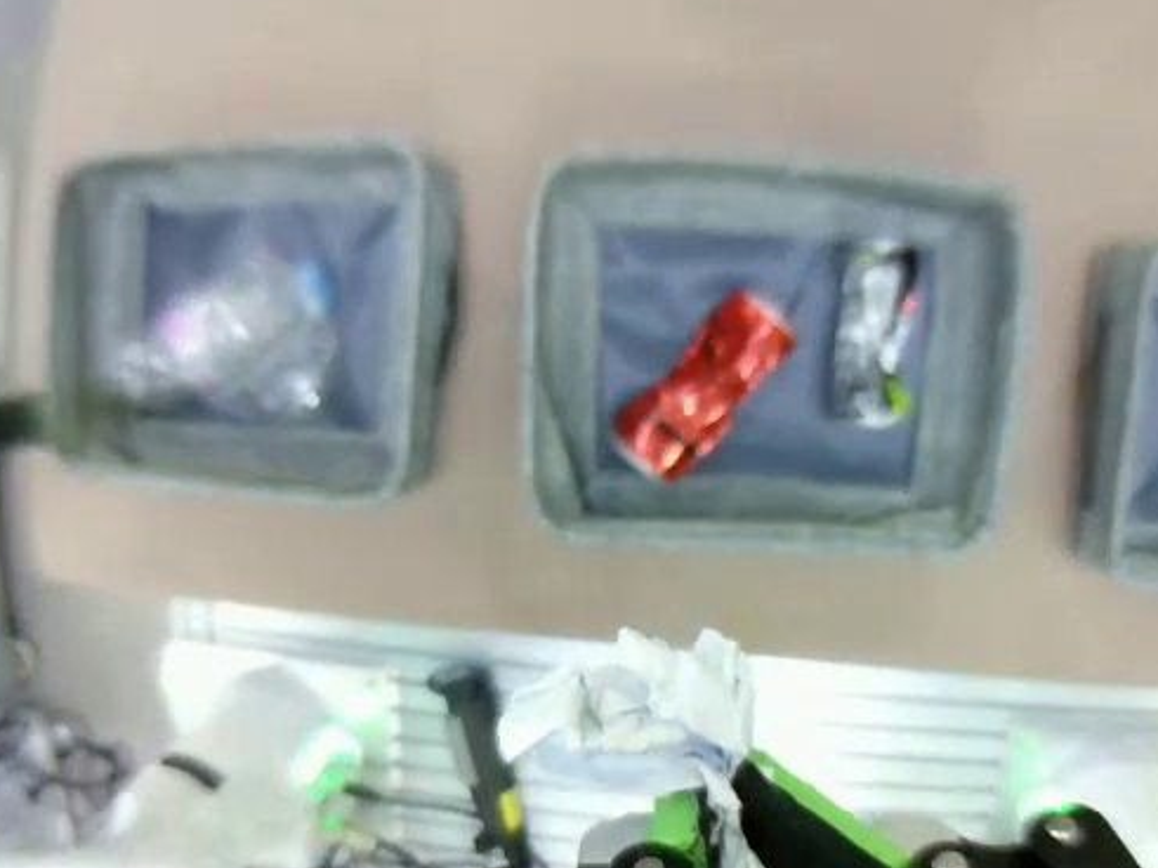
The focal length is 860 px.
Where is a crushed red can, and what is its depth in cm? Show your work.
Position in the image: (675, 423)
Endpoints: (634, 465), (779, 312)
Apparent size = sqrt((779 - 634)^2 + (465 - 312)^2) = 211 px
Actual size: about 12.6 cm
Distance from the camera = focal length * actual size / apparent size = 860 * 12.6 / 211 = 51.4 cm
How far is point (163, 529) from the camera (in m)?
0.586
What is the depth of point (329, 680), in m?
0.758
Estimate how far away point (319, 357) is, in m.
0.535
